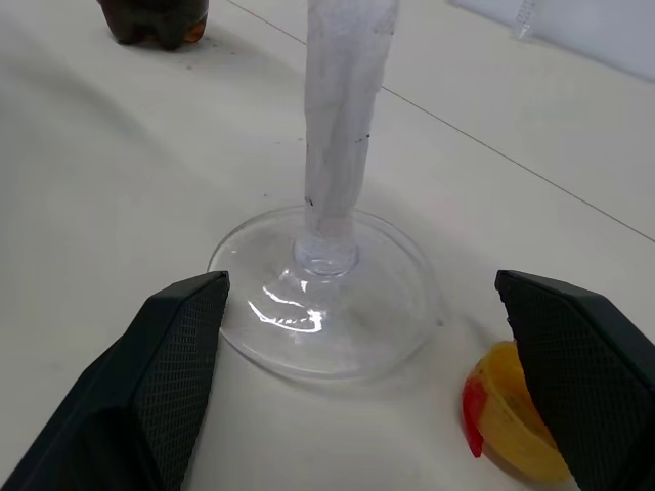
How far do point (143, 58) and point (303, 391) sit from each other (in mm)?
207

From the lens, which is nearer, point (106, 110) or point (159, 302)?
point (159, 302)

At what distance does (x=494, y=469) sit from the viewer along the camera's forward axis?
3.56 inches

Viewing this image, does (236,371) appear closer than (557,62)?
Yes

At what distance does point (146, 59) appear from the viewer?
0.219 m

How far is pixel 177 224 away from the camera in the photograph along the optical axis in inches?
4.98

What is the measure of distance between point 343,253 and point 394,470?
2.21 inches

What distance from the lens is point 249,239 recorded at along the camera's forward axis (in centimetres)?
12.7

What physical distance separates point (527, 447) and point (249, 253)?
8.6 centimetres

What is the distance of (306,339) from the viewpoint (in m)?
0.107

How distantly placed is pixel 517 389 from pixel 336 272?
0.182 ft

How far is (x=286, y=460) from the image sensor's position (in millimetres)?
85

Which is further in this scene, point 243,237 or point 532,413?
point 243,237

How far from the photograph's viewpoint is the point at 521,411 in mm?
93

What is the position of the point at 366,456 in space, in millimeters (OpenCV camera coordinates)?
(9, 47, 89)

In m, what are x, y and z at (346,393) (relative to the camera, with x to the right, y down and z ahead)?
(0.005, 0.037, 0.099)

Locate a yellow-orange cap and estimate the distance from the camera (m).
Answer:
(518, 414), 0.092 m

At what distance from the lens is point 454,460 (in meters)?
0.091
